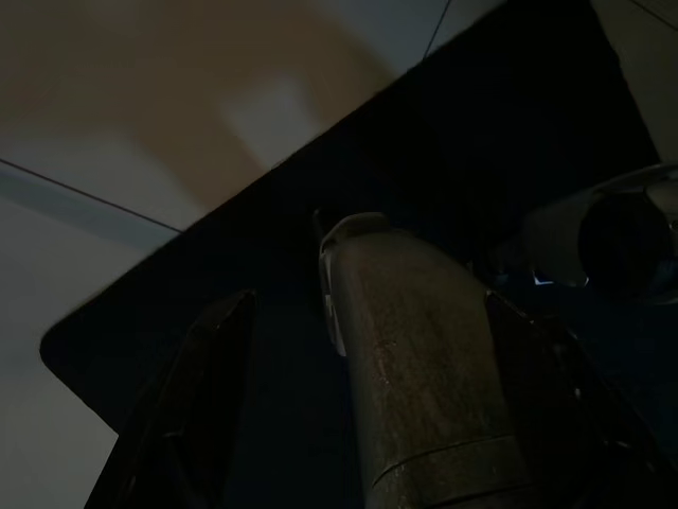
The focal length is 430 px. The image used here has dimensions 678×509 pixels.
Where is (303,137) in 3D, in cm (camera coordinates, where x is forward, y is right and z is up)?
(60.0, -5.3, 16.5)

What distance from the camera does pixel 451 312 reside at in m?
0.141

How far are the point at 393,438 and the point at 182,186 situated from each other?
546 mm

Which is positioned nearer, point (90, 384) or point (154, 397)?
point (154, 397)

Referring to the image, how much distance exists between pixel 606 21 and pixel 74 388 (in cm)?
94.8

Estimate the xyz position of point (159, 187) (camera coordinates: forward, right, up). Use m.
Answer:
(0.581, -0.245, 0.093)

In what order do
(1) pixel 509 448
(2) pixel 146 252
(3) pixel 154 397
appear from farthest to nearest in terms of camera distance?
1. (2) pixel 146 252
2. (1) pixel 509 448
3. (3) pixel 154 397

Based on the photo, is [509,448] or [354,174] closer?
[509,448]

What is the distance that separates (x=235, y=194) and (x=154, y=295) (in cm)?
18.6

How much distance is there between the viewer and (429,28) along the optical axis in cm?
59.9

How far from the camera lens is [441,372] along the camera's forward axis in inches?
4.84

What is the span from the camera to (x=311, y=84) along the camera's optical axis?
58.4 cm

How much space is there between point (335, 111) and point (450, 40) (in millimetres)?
201

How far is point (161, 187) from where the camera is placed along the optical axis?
58.1 centimetres

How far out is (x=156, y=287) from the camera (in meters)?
0.618

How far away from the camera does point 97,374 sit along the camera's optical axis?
622mm

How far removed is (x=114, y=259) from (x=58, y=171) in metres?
0.131

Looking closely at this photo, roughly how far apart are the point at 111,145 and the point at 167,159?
70mm

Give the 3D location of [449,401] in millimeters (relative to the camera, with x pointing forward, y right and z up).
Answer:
(115, 29, -38)

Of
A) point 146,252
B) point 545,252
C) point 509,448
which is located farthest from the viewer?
point 146,252

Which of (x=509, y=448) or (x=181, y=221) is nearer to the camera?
(x=509, y=448)

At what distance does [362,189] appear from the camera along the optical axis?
0.634 meters

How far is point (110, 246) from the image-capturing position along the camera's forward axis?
1.925 feet
